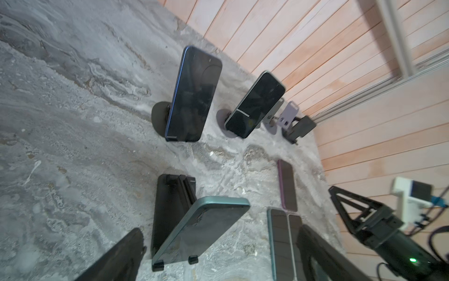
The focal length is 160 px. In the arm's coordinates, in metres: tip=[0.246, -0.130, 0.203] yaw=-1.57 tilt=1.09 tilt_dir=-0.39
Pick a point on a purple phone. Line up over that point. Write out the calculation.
Purple phone: pixel (284, 167)
Spot straight below the gripper: (144, 234)
Error right in the image ≈ 0.376 m
Error up in the image ≈ 0.174 m
Image right, in the arm's axes = (cos(yaw), sin(yaw)) = (cos(-1.57), sin(-1.57)) = (0.001, -1.000)
Image up, in the arm's axes = (-sin(yaw), cos(yaw)) = (1.000, 0.001)
Move = error right × image right + error up × image up = 0.376 × (0.001, -1.000) + 0.174 × (1.000, 0.001) = (0.174, -0.376) m
New position = tip + move = (0.246, -0.130) + (0.174, -0.376) = (0.420, -0.506) m
Length of the move = √(0.174² + (-0.376)²) = 0.414 m
Already lined up (within 0.02 m)? 0.414 ≥ 0.02, so no
